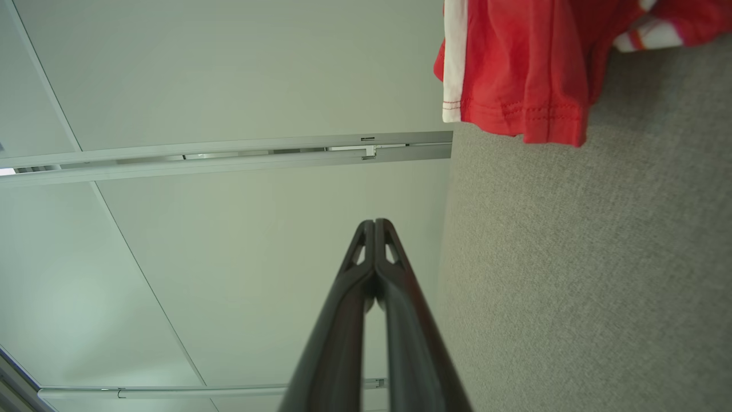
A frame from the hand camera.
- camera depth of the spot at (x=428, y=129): 27.2 inches
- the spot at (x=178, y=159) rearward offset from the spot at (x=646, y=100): 21.0 inches
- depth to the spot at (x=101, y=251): 30.0 inches
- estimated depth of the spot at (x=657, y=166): 4.9 inches
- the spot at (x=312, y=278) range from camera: 32.7 inches
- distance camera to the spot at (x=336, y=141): 26.3 inches
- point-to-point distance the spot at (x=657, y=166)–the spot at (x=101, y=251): 43.0 inches
